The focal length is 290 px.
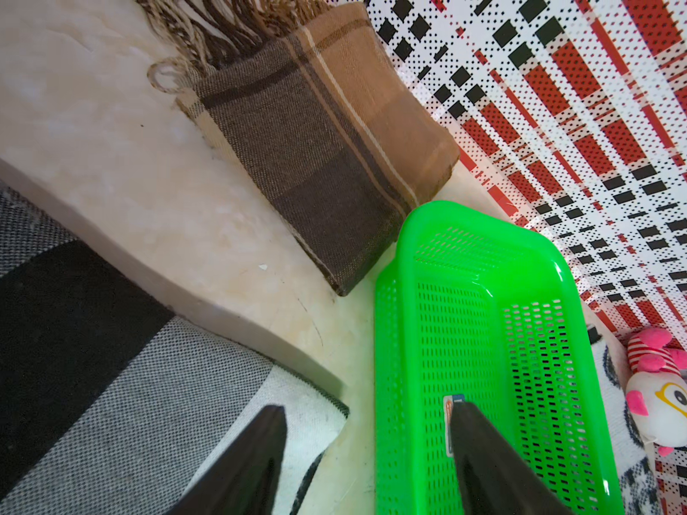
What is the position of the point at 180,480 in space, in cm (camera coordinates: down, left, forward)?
(13.1, 10.2, 19.1)

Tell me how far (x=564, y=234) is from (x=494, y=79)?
0.294m

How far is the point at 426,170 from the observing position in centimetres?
34.8

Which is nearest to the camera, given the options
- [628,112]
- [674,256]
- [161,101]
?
[161,101]

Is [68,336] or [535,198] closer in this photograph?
[68,336]

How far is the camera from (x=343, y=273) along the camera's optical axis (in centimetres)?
26.5

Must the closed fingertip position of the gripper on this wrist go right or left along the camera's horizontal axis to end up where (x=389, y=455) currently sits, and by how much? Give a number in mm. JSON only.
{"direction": "right", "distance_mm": 31}

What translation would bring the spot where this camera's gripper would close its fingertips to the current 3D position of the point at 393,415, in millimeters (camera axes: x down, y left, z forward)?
(74, -35, 145)

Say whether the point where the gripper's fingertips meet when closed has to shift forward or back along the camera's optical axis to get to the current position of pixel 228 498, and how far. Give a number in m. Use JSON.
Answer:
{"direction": "back", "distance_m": 0.031}

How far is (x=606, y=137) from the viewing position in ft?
1.146

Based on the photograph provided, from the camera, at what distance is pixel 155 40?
0.878 feet

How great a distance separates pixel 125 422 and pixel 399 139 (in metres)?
0.341

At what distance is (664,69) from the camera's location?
10.93 inches

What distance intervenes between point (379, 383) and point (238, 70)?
296 millimetres

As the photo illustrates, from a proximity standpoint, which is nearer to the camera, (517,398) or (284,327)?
(284,327)

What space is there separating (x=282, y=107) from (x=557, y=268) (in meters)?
0.340

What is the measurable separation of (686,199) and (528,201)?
0.625 ft

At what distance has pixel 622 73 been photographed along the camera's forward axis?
0.297 meters

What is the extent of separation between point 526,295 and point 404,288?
23.6 centimetres

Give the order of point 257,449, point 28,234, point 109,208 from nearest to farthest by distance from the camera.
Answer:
point 257,449 < point 28,234 < point 109,208

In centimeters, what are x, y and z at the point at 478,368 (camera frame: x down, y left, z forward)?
(13.0, -16.9, 34.9)

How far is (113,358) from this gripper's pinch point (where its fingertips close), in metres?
0.173

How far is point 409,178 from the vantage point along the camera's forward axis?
1.090ft

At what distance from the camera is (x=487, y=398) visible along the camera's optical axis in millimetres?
343

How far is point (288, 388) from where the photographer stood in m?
0.219

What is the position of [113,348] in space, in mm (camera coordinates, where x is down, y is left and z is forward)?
(52, 139, 188)

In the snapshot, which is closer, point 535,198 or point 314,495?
point 314,495
